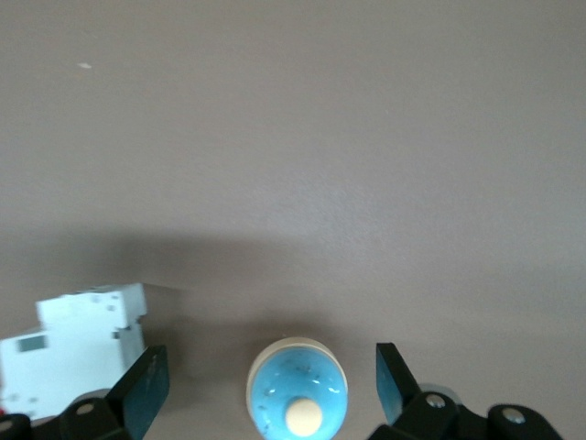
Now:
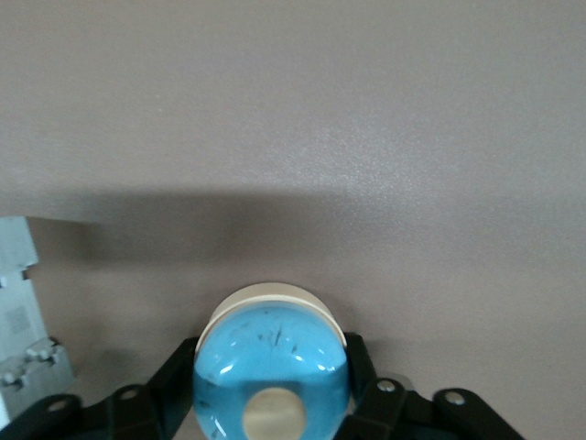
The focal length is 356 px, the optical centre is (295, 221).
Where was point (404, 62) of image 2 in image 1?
[382, 204]
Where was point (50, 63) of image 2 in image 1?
[172, 192]
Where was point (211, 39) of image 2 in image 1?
[269, 184]
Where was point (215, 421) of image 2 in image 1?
[267, 418]
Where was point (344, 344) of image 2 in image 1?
[343, 376]
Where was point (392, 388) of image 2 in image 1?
on the gripper
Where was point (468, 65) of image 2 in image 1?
[419, 208]
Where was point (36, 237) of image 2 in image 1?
[150, 298]
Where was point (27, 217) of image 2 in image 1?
[142, 283]
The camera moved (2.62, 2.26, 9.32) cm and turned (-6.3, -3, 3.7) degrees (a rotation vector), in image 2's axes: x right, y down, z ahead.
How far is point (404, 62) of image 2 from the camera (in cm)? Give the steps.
In image 1: (382, 204)
Lens distortion: small
Without the rotation = (382, 204) rotated by (6.3, 3, -3.7) degrees = (401, 158)
Parallax in y = 158 − 62 = 96 px
Pixels from centre = 158 − 221 = -63 px
Depth = (focal length × move down − pixels from centre × move ahead) / parallax = (356 × 2.26 − (-63) × 9.32) / 96 = (804.56 − (-587.16)) / 96 = 1391.72 / 96 = 14.5 cm
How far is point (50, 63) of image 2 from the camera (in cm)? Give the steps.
In image 1: (172, 192)
Lens distortion: small
Without the rotation = (172, 192) rotated by (6.3, 3, -3.7) degrees = (188, 160)
Parallax in x = 188 − 50 = 138 px
Pixels from centre = 188 − 295 = -107 px
Depth = (focal length × move right − pixels from centre × move ahead) / parallax = (356 × 2.62 − (-107) × 9.32) / 138 = (932.72 − (-997.24)) / 138 = 1929.96 / 138 = 14.0 cm
